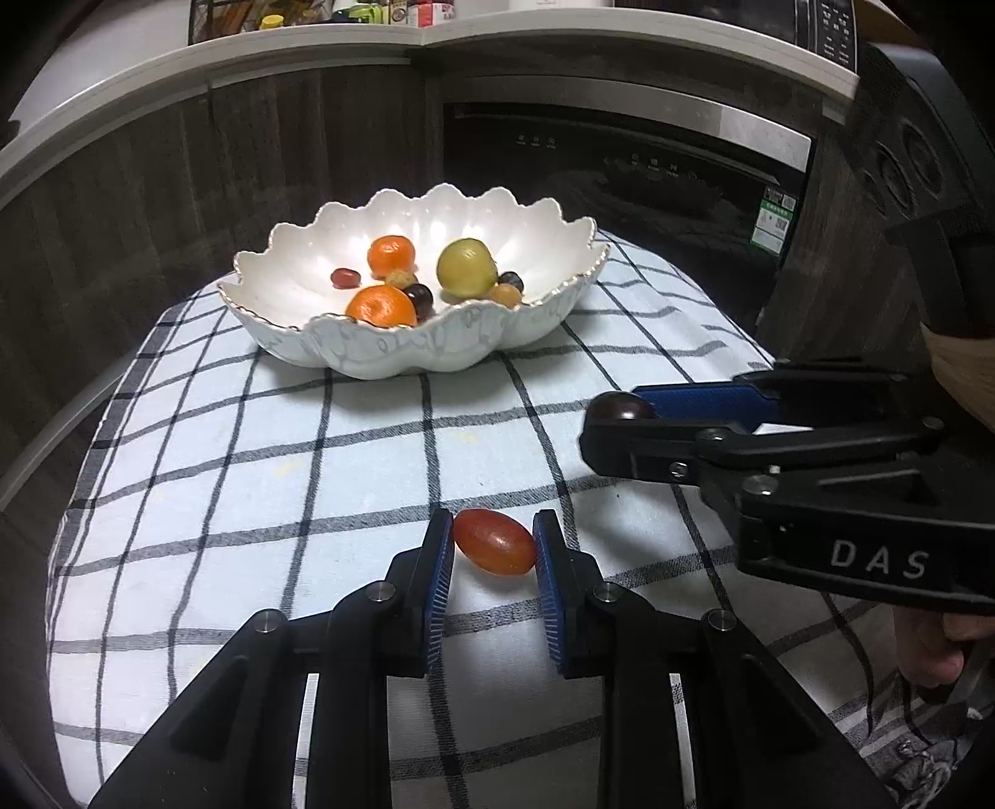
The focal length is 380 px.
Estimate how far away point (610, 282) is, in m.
0.330
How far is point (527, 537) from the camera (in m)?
0.115
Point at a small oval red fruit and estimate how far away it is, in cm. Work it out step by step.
Location: (492, 540)
Edge pixels: (482, 568), (506, 516)
Apparent span = sqrt((506 - 482)**2 + (568 - 516)**2) = 57 px
Physical span ~ 1.8 cm
Depth = focal length * physical span / apparent span = 380 * 1.8 / 57 = 12.0 cm
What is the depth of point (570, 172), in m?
0.476
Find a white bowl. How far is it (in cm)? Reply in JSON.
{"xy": [285, 299], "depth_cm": 26.9}
